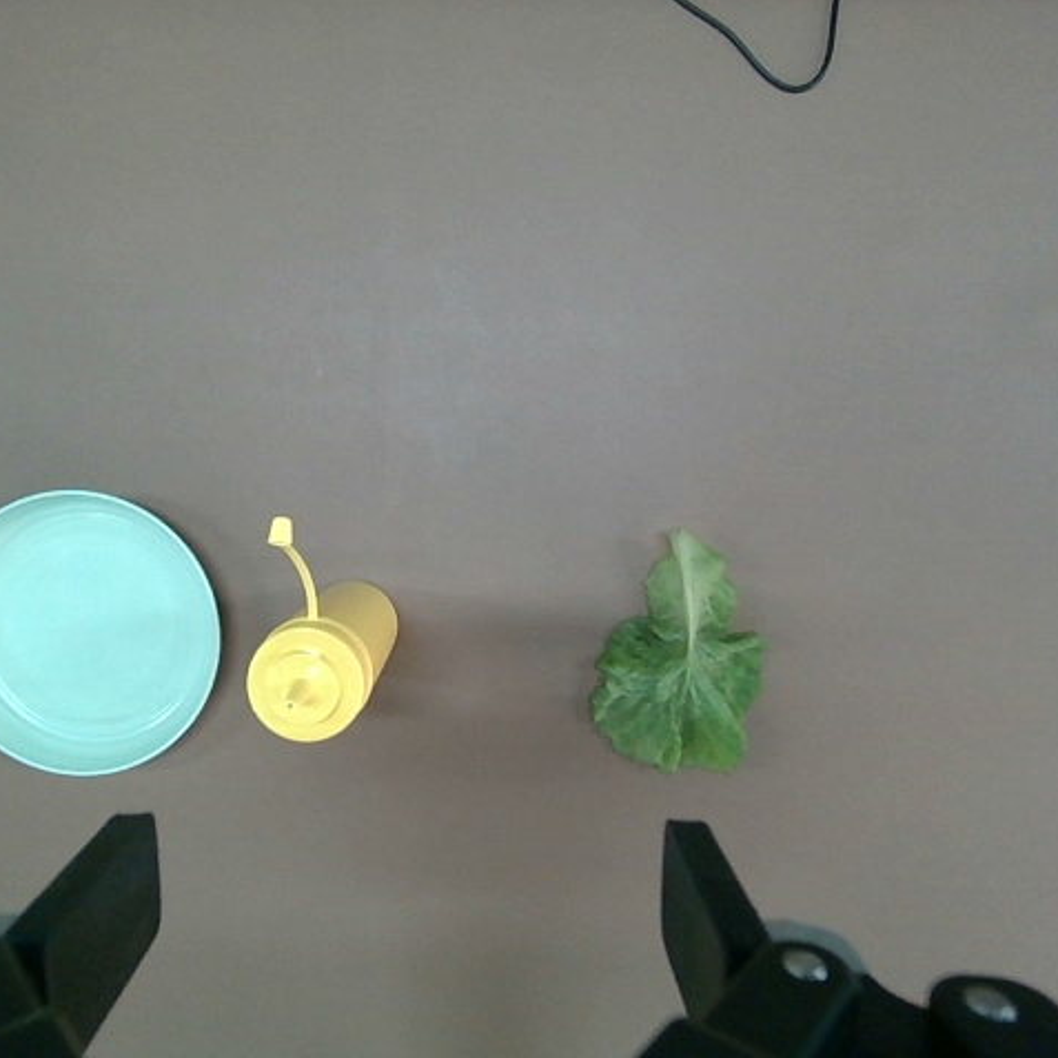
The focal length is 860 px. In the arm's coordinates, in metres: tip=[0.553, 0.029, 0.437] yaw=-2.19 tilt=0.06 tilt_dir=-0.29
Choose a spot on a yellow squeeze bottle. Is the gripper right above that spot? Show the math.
Yellow squeeze bottle: pixel (316, 670)
Spot straight below the gripper: (467, 579)
Error right in the picture ≈ -0.074 m
Error up in the picture ≈ -0.026 m
Picture right, in the arm's axes = (cos(yaw), sin(yaw)) = (cos(-2.19), sin(-2.19)) = (-0.580, -0.814)
Picture up, in the arm's axes = (-sin(yaw), cos(yaw)) = (0.814, -0.580)
Move = error right × picture right + error up × picture up = -0.074 × (-0.580, -0.814) + (-0.026) × (0.814, -0.580) = (0.022, 0.075) m
New position = tip + move = (0.553, 0.029) + (0.022, 0.075) = (0.575, 0.104) m
Distance to move = √(0.022² + 0.075²) = 0.078 m
Lined up (within 0.02 m)? 0.078 ≥ 0.02, so no
